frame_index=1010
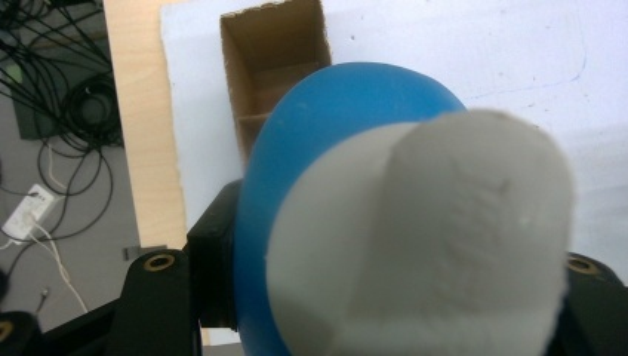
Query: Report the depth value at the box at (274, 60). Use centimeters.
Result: Roughly 42.7 cm
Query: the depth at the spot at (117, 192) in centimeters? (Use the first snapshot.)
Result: Roughly 110.8 cm
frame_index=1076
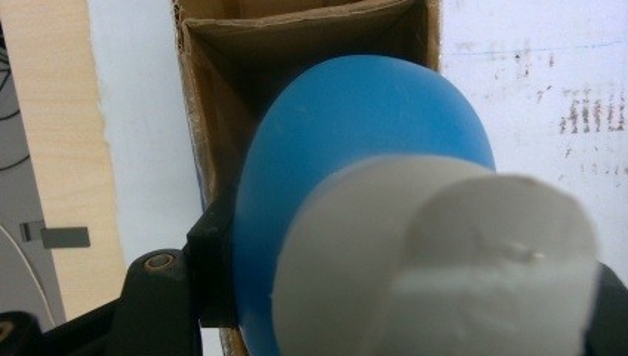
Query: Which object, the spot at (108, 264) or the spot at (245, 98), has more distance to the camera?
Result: The spot at (108, 264)
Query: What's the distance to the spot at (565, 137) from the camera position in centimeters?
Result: Roughly 30.0 cm
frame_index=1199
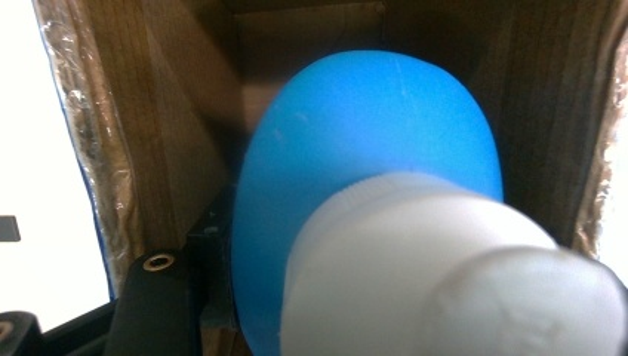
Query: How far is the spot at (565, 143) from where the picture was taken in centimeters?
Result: Roughly 6.7 cm
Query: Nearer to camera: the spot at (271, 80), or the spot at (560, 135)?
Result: The spot at (560, 135)
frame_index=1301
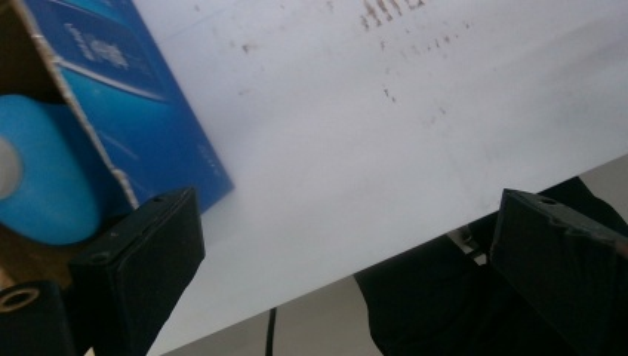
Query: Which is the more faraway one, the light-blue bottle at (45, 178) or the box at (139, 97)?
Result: The box
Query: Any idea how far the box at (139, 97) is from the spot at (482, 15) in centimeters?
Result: Roughly 31.3 cm
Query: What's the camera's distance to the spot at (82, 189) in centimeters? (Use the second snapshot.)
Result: Roughly 31.1 cm
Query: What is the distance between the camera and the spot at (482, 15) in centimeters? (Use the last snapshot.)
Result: Roughly 30.8 cm
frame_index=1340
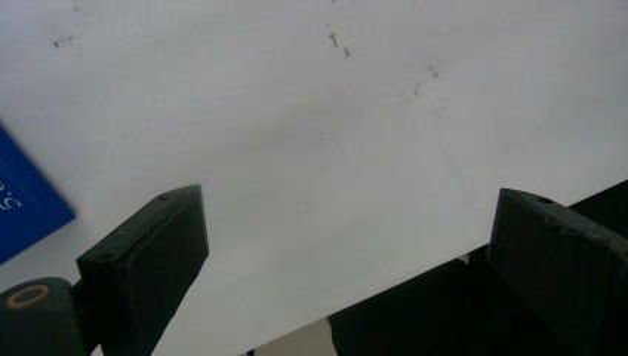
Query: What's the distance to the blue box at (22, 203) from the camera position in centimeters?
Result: Roughly 16.3 cm
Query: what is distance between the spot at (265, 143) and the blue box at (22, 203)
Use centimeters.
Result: Roughly 12.8 cm
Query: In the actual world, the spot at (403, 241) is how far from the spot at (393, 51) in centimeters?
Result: Roughly 11.8 cm
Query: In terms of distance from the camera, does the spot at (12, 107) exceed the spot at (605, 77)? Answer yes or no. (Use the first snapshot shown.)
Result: Yes
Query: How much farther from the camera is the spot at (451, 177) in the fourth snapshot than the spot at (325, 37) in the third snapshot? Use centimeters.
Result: 13.2 cm
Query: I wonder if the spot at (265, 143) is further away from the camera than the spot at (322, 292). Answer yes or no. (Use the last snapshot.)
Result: No
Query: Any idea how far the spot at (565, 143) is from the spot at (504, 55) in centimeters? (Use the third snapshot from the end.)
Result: Roughly 3.1 cm
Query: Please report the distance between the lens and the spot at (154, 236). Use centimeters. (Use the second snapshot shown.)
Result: Roughly 31.8 cm
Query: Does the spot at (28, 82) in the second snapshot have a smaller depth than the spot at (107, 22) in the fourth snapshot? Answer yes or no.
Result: No
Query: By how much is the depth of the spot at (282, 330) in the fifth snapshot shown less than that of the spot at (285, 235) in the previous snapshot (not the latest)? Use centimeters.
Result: 11.7 cm
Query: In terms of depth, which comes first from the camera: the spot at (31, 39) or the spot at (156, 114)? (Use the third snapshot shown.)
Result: The spot at (156, 114)
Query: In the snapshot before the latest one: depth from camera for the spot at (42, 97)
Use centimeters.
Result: Roughly 27.5 cm
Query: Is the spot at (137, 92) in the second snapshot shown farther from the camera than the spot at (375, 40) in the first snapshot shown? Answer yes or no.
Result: No
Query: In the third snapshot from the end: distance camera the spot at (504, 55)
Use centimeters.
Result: Roughly 8.4 cm
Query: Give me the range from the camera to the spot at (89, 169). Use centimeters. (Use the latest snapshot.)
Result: Roughly 18.5 cm
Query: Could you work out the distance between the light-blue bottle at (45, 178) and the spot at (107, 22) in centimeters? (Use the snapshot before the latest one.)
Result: Roughly 13.2 cm
